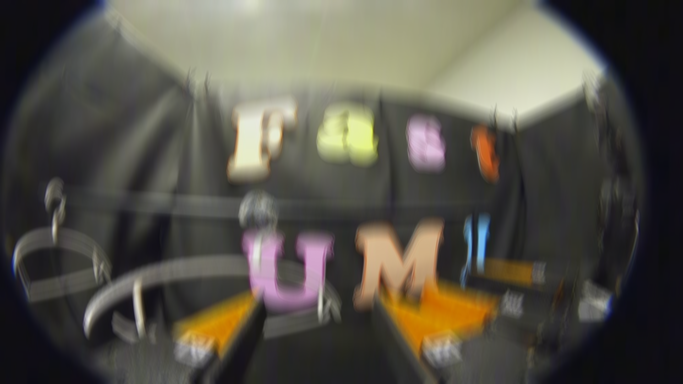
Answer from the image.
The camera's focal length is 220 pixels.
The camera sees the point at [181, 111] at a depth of 76.3 centimetres.
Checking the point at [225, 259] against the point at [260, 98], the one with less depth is the point at [225, 259].
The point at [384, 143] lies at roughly 75.2 centimetres from the camera.
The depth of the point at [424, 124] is 81.9 centimetres.
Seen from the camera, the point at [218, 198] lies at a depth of 64.6 centimetres.
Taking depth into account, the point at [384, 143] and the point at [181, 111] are 93.2 centimetres apart.
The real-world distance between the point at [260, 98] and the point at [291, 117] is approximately 21.3 centimetres.
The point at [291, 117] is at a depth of 76.0 centimetres.
